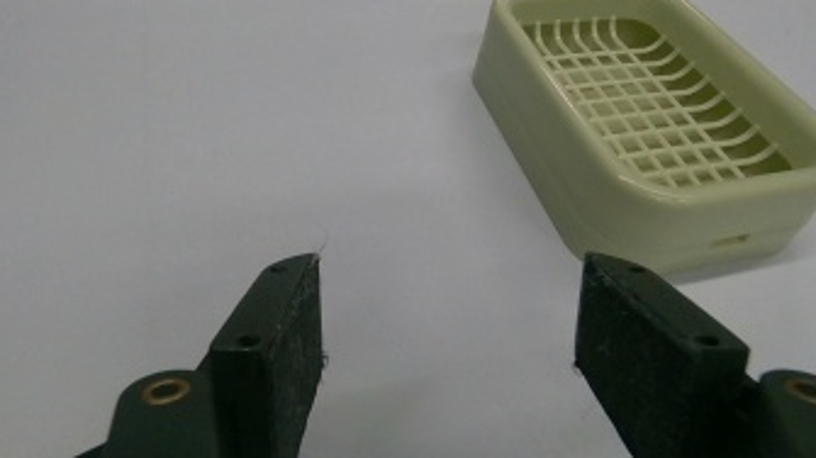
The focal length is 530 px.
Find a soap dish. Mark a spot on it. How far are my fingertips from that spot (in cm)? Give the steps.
Where the fingertips would meet: at (439, 298), depth ≈ 11.4 cm
Soap dish: at (658, 118), depth ≈ 19.2 cm
Forward = object depth - fingertip depth = 19.2 - 11.4 = 7.8 cm
Right of the fingertips ≈ 8.7 cm
Down from the fingertips ≈ -6.0 cm
Straight-line distance = sqrt(forward^2 + right^2 + down^2) = sqrt(7.8^2 + 8.7^2 + (-6.0)^2) = 13.1 cm
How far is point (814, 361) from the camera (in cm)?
15.3
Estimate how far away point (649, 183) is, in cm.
14.7
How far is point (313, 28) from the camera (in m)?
0.24
